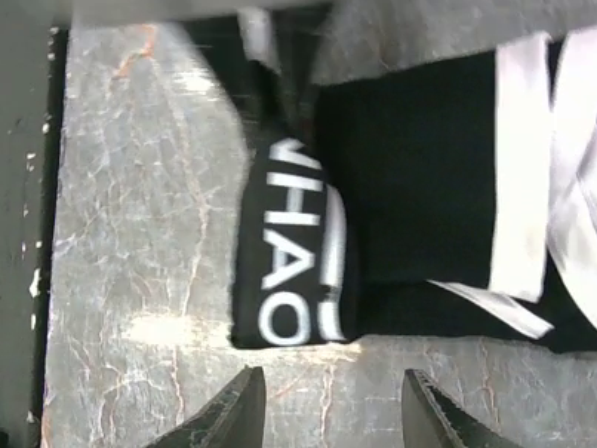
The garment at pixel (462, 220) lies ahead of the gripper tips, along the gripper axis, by 7.9 centimeters.
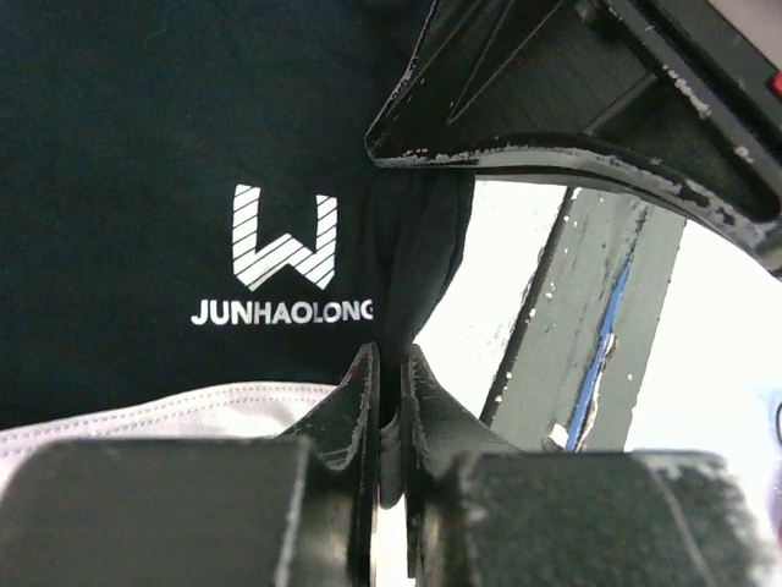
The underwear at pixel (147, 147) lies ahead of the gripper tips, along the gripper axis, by 2.4 centimeters.
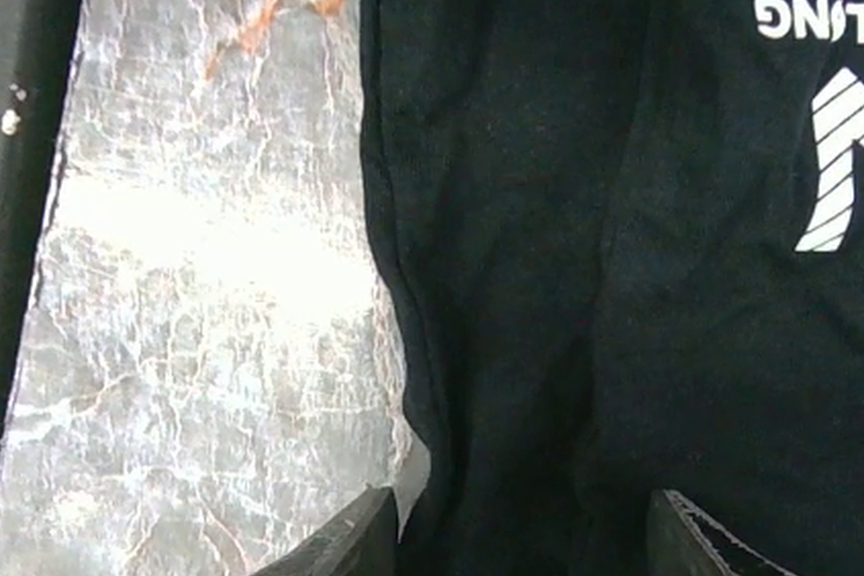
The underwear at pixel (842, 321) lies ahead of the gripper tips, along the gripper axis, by 1.8 centimeters.
